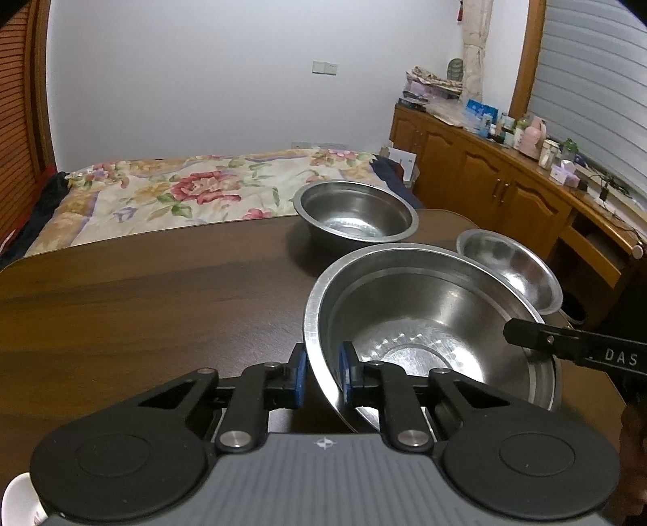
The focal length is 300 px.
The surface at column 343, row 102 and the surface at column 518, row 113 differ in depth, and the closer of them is the surface at column 518, row 113.
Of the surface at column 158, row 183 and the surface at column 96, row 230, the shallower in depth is the surface at column 96, row 230.
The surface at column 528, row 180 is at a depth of 1.067 m.
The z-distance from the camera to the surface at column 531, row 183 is 1.057 m.
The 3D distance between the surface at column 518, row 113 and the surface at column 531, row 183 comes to 0.730 m.
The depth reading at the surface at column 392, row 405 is 0.074 m.
